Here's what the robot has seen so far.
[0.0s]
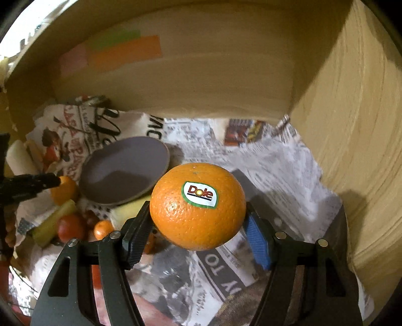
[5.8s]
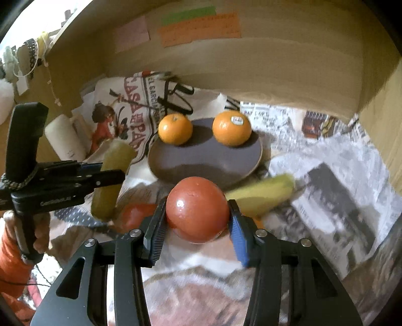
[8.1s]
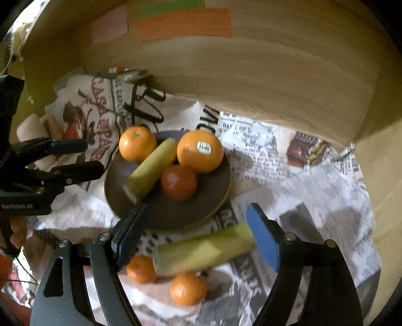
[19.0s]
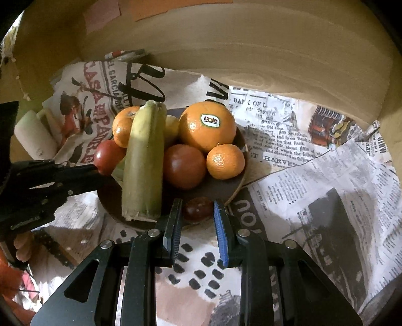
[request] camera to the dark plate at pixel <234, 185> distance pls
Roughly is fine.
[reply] Its depth is about 14 cm.
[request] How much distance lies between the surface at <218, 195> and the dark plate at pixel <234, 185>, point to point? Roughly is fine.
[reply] Estimated: 2 cm.
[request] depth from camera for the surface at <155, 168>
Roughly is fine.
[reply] It's 13 cm away.
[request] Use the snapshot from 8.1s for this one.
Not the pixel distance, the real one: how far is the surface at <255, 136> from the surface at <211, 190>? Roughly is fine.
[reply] Close to 17 cm.
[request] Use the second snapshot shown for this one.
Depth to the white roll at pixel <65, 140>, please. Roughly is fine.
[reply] It's about 29 cm away.
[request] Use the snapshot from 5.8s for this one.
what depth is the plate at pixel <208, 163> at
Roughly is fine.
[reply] Depth: 25 cm.
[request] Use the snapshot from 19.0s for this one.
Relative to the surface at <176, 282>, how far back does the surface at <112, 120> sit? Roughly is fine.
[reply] About 17 cm.
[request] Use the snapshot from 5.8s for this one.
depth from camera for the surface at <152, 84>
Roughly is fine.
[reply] It's about 29 cm away.
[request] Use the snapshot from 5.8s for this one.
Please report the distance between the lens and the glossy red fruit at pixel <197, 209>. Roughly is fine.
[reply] The camera is 9 cm from the glossy red fruit at pixel <197, 209>.
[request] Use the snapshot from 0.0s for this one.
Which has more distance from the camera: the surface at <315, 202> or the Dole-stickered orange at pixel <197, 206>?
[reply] The surface at <315, 202>, I'd say.
